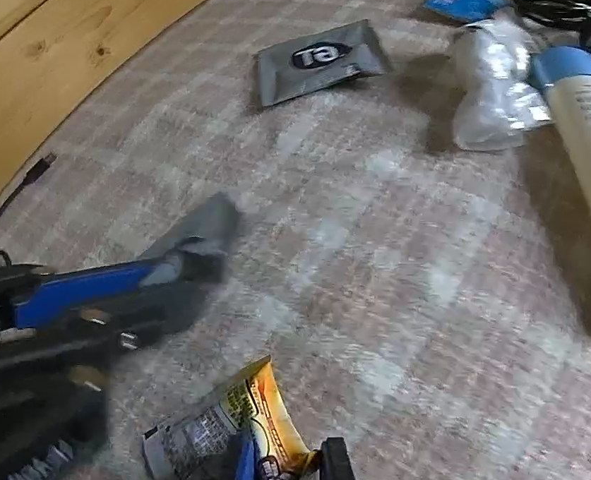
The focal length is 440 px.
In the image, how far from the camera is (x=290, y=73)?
22.6 cm

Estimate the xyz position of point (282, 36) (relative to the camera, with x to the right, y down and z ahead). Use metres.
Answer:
(-0.007, -0.135, 0.263)

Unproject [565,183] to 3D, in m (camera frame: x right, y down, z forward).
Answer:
(0.110, -0.029, 0.153)

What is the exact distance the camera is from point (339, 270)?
0.503 feet

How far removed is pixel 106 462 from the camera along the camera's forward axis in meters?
0.131

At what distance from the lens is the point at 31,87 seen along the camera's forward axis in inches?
10.37

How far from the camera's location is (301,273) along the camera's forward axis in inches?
6.15

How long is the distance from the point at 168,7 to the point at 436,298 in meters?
0.324

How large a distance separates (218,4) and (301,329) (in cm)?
30.7

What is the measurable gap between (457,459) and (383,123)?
0.471 ft

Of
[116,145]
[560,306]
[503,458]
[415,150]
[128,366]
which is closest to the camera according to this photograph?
[503,458]

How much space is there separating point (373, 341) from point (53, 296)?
101mm

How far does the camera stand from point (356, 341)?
0.136 metres

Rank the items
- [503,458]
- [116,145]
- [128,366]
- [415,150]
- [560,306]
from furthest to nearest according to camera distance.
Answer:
1. [116,145]
2. [415,150]
3. [128,366]
4. [560,306]
5. [503,458]

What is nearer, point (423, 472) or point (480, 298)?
point (423, 472)

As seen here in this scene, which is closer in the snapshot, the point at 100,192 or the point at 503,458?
the point at 503,458

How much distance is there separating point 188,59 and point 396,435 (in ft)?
0.872

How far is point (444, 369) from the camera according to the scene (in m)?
0.124

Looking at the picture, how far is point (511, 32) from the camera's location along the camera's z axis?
0.195 metres

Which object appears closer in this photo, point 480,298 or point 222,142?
point 480,298

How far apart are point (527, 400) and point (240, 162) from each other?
153mm

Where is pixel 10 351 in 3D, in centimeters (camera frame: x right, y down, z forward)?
(-6.0, 2.1, 7.5)

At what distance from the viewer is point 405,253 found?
0.151 metres
